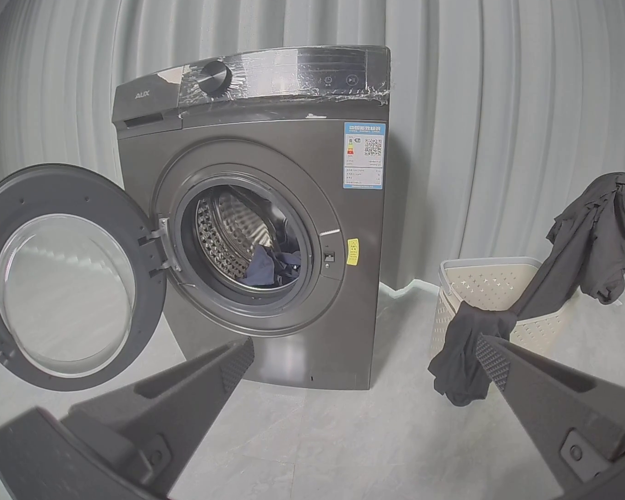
In this picture, how far from the camera is the point at [332, 260]?

473 millimeters

the depth at the point at [266, 32]?

696 millimeters

How far from the camera would you say the point at [340, 4] is?

626 millimeters

camera to the point at [449, 66] distance pls

665 millimeters

From the camera's point of view, is the point at [319, 376] or the point at [427, 191] farther away?

the point at [427, 191]

What's the straight distance from the point at [340, 4] over to the point at [449, 66]?

503 millimeters

Please determine how far apart the point at [266, 32] and the point at [319, 376] are.

1193 millimeters

